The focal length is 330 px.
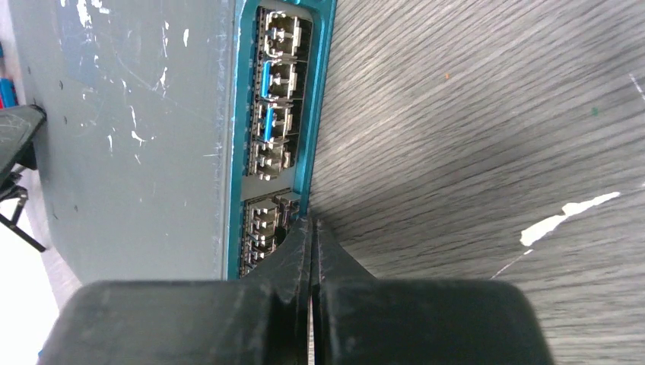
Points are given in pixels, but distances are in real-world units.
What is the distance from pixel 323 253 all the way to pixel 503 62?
76 millimetres

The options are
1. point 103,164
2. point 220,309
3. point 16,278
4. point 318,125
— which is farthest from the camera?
point 16,278

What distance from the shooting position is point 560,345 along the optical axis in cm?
9.7

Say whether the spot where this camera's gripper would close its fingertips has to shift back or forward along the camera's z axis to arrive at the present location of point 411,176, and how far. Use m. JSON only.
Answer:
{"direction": "back", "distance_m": 0.033}

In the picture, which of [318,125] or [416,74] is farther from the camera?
[318,125]

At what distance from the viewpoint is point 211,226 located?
0.405ft

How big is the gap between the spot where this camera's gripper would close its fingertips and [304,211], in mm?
9

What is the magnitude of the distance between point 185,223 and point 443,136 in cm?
10.4

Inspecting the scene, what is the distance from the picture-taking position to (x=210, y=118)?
111 mm

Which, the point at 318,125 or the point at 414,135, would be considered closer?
the point at 414,135

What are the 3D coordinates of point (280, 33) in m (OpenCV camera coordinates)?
(-0.012, -0.047, 0.101)

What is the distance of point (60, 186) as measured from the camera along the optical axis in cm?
25.5

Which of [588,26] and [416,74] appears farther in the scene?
[416,74]

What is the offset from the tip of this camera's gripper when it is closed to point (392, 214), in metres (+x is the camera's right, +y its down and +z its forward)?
(0.031, -0.007, -0.025)

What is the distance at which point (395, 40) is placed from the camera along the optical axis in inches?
4.34

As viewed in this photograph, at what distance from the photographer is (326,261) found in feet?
0.305

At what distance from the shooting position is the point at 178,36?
11.3cm

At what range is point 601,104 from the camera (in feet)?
0.267

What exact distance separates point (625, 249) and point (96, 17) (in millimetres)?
217

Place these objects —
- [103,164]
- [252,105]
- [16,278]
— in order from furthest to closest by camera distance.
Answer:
[16,278], [103,164], [252,105]

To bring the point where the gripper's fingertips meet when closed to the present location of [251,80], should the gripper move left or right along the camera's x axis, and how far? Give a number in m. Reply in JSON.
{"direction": "left", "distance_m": 0.018}

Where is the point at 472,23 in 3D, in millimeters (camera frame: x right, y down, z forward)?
(45, -48, 95)

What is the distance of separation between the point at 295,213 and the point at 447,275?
62 millimetres

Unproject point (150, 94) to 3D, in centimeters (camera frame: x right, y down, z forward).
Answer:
(-6.7, -3.7, 13.1)

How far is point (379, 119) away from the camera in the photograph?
0.120 metres

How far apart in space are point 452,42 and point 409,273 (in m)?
0.081

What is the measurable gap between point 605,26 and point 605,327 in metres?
0.079
